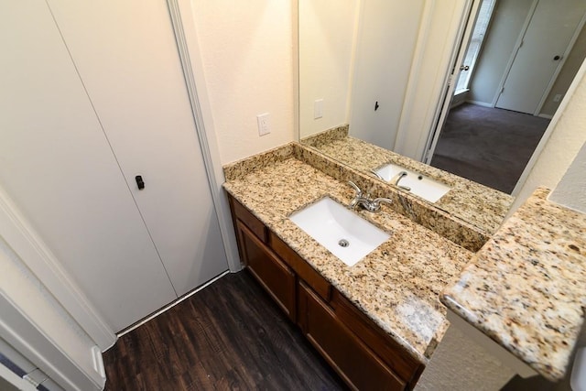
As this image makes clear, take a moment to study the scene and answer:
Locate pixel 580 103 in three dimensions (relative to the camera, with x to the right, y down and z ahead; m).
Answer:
(0.71, -0.23, 0.62)

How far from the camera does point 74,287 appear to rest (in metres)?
1.23

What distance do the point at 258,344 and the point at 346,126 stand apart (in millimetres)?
1394

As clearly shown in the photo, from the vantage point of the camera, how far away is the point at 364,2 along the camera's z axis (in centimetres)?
120

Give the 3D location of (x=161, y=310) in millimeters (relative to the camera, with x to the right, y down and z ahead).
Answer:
(-878, 771, 1660)

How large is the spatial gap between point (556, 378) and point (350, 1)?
5.00 feet

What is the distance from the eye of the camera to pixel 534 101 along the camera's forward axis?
75 centimetres

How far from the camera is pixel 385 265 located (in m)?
0.94

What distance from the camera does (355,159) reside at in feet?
4.58

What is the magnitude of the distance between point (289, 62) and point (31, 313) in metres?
1.67

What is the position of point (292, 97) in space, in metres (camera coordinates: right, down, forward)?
(0.00, -0.61, 1.54)

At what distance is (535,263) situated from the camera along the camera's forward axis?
479mm

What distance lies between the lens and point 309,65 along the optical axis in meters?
1.44

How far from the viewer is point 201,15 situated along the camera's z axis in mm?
1068

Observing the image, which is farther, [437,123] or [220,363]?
[220,363]

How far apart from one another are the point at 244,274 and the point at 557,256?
1733 mm

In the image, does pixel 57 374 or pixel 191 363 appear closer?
pixel 57 374

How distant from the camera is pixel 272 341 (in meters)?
1.49

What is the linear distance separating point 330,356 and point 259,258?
64 centimetres

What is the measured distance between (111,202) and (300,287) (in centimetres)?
100

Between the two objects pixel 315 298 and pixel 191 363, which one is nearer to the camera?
pixel 315 298
